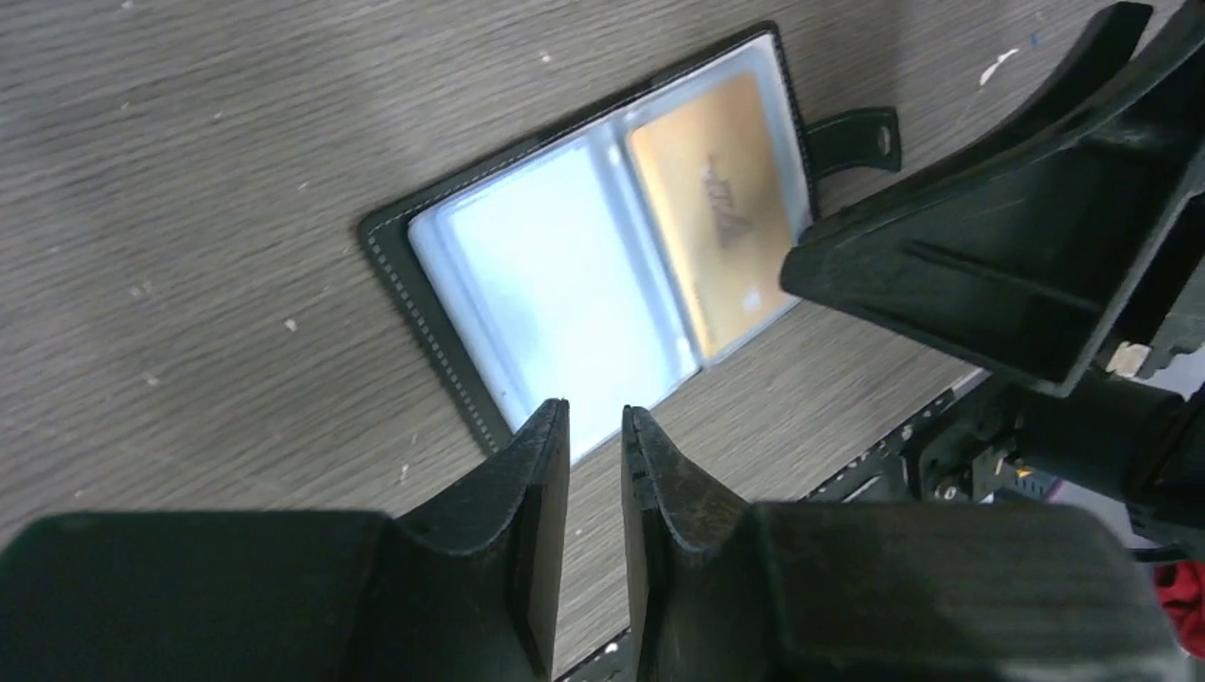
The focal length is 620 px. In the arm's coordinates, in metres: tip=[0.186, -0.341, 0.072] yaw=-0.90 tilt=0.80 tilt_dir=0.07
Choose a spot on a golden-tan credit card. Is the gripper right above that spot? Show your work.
Golden-tan credit card: at (701, 149)
Where the gripper would land: (517, 371)
Offset right in the picture ≈ 0.065 m
Offset up in the picture ≈ 0.067 m
Picture right, in the arm's axes = (cos(yaw), sin(yaw)) = (cos(-0.90), sin(-0.90)) = (0.622, -0.783)
Picture up, in the arm's axes = (-sin(yaw), cos(yaw)) = (0.783, 0.622)
Move = offset right × picture right + offset up × picture up = 0.065 × (0.622, -0.783) + 0.067 × (0.783, 0.622) = (0.093, -0.009) m
Target = tip + move = (0.186, -0.341) + (0.093, -0.009) = (0.279, -0.350) m
Distance to move = √(0.093² + (-0.009)²) = 0.093 m
Lined up (within 0.02 m)? 0.093 ≥ 0.02, so no
